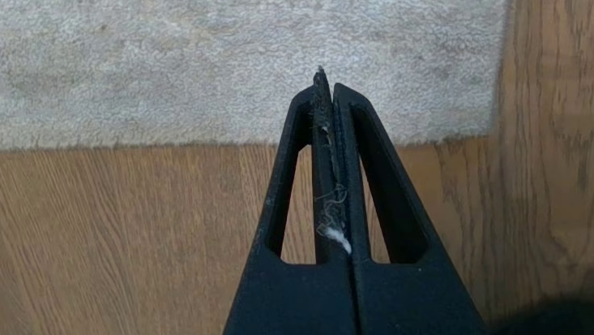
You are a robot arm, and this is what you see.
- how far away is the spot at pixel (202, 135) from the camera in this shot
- 47.5 cm
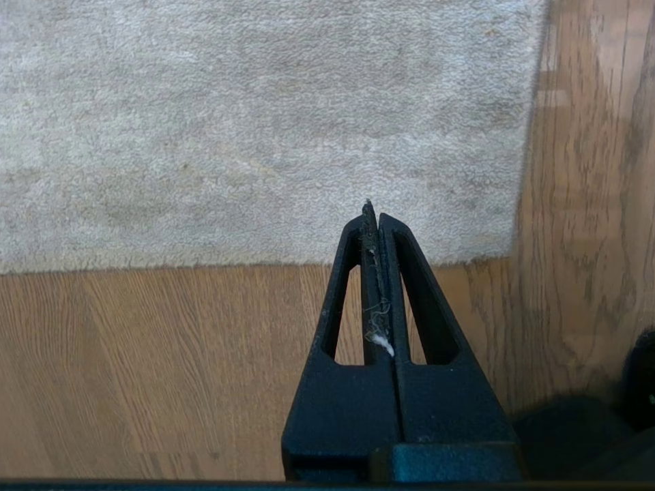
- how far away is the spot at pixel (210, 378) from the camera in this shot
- 55.7 cm
